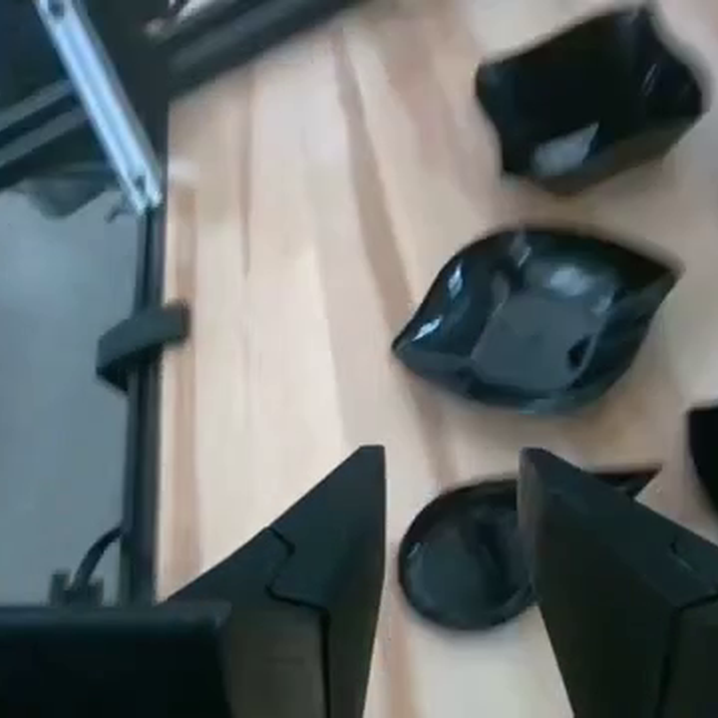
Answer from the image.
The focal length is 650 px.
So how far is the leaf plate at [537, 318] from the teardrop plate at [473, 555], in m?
Somewhere around 0.096 metres.
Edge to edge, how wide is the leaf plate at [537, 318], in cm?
It measures about 8.7 centimetres.
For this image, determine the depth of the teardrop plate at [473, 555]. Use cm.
The teardrop plate at [473, 555] sits about 23.2 centimetres away.
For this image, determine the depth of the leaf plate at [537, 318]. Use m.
Around 0.260 metres.
